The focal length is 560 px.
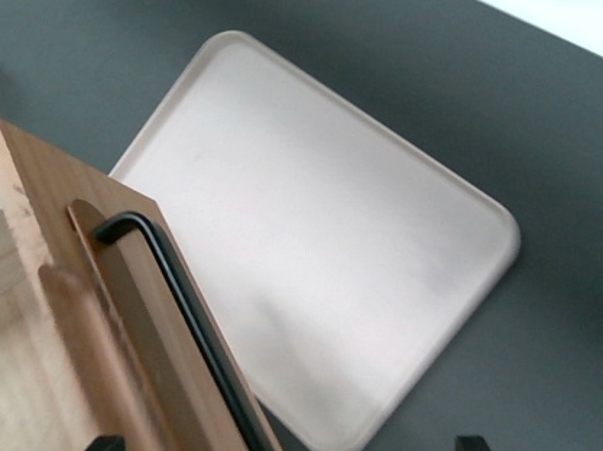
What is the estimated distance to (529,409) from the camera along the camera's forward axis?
1.444 feet

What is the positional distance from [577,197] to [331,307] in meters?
0.232

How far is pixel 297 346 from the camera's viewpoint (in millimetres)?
512

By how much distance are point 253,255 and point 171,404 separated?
1.130 ft

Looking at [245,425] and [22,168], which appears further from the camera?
[22,168]

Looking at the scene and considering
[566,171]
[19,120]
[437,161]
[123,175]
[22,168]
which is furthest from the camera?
[19,120]

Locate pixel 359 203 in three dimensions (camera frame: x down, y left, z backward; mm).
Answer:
(-20, -54, -522)

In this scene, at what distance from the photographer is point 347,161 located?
1.751ft

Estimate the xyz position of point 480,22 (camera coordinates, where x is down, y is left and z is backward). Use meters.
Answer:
(-0.189, -0.167, -0.522)

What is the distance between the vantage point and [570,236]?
0.458 metres

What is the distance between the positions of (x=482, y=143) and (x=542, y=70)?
0.084 metres

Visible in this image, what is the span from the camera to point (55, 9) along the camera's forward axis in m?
0.694

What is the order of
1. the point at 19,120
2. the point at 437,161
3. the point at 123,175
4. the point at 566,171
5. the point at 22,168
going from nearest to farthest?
the point at 22,168 < the point at 566,171 < the point at 437,161 < the point at 123,175 < the point at 19,120

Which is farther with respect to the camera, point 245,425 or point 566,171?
point 566,171

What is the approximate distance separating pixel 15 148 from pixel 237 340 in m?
0.334

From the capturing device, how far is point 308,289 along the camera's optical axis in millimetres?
520

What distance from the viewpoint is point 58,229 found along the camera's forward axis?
0.223m

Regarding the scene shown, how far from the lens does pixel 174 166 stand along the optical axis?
0.594 m

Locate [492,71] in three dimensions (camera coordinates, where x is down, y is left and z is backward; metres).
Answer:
(-0.140, -0.174, -0.509)

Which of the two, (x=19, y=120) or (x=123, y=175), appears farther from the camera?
(x=19, y=120)

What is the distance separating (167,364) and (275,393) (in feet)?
1.012

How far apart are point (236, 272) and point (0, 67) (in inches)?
16.50

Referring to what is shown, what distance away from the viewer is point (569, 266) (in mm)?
454
